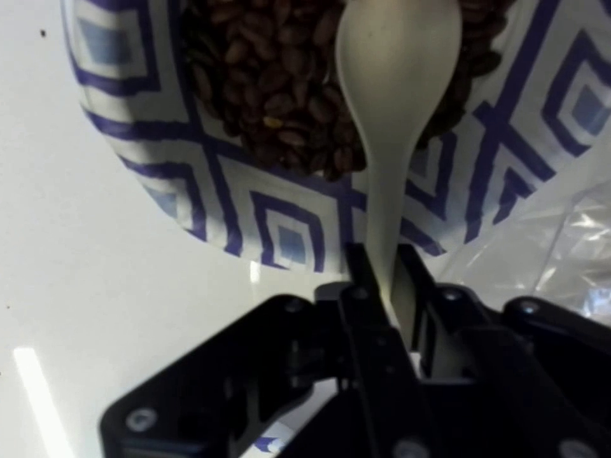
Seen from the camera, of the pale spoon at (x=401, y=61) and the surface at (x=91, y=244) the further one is the surface at (x=91, y=244).
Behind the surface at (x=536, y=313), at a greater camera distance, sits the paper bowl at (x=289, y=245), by 4.8 cm.
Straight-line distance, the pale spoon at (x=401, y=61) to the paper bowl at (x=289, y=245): 7.1 cm.
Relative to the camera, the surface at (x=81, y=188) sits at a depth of 17.0 cm.
